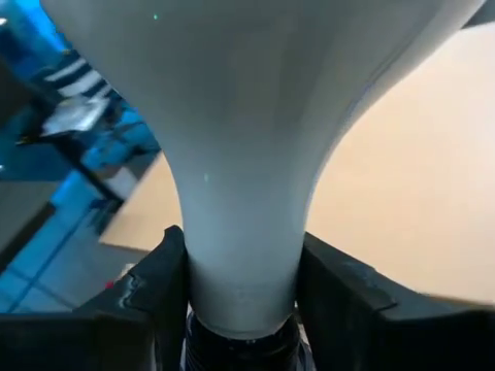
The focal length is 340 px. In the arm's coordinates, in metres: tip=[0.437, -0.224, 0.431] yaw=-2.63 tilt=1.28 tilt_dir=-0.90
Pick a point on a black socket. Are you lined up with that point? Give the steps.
Black socket: at (241, 344)
Where the gripper would land if lowered straight down: below the image
Error right in the image ≈ -0.006 m
Error up in the image ≈ -0.029 m (measured in the arm's xy plane; from this camera angle, the point appears above the landing spot)
Image right, in the arm's axes = (cos(yaw), sin(yaw)) = (cos(-2.63), sin(-2.63)) = (-0.872, -0.490)
Image up, in the arm's axes = (-sin(yaw), cos(yaw)) = (0.490, -0.872)
Move = error right × image right + error up × image up = -0.006 × (-0.872, -0.490) + (-0.029) × (0.490, -0.872) = (-0.009, 0.028) m
Goal = tip + move = (0.437, -0.224) + (-0.009, 0.028) = (0.428, -0.196) m
Distance to move = √((-0.009)² + 0.028²) = 0.029 m
Lined up (within 0.02 m)? 0.029 ≥ 0.02, so no
